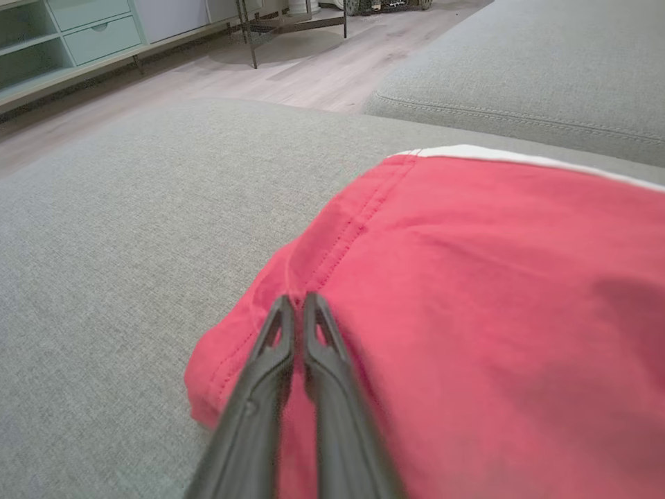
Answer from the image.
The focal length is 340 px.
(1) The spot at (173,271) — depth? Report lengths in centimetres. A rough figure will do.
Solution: About 18 centimeters.
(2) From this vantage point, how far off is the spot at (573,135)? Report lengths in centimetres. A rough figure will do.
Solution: About 40 centimeters.
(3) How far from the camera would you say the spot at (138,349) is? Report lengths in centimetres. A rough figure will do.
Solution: About 15 centimeters.
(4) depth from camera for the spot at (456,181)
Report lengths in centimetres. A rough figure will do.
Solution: About 15 centimeters.
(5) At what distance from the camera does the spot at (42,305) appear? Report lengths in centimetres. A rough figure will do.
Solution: About 17 centimeters.
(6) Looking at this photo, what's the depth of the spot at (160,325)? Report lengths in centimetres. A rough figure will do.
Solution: About 16 centimeters.
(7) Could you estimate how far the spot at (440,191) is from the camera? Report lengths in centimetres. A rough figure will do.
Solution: About 15 centimeters.
